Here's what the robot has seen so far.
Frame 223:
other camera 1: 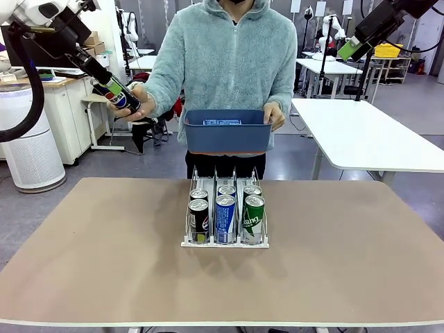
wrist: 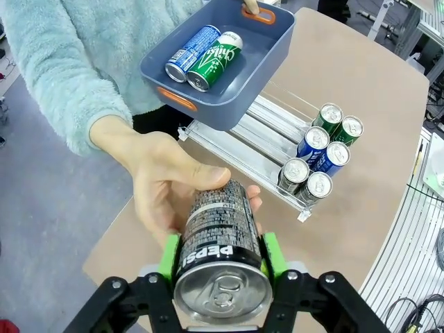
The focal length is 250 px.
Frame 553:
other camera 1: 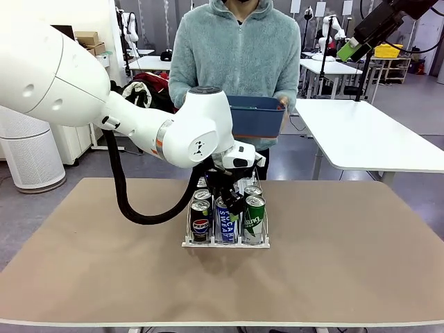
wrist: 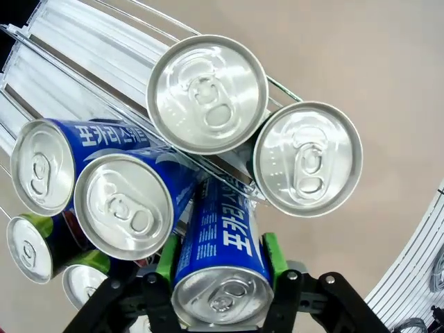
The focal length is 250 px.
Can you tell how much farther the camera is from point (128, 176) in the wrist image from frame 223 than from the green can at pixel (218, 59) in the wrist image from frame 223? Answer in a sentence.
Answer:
My estimate is 114.6 centimetres.
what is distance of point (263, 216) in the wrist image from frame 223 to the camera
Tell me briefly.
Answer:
Estimated at 57.2 centimetres.
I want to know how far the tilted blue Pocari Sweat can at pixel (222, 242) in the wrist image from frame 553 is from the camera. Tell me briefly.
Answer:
11.6 centimetres or so.
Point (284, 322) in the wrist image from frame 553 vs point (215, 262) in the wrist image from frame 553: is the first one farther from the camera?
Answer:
No.
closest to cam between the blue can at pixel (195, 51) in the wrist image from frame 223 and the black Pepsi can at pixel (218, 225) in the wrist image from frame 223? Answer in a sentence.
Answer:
The black Pepsi can is closer.
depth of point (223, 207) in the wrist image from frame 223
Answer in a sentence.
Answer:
That's 14.7 centimetres.
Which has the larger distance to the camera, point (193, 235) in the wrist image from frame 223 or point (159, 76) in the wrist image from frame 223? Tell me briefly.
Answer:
Looks like point (159, 76) in the wrist image from frame 223.
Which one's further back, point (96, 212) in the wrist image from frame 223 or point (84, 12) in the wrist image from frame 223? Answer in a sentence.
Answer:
My answer is point (96, 212) in the wrist image from frame 223.
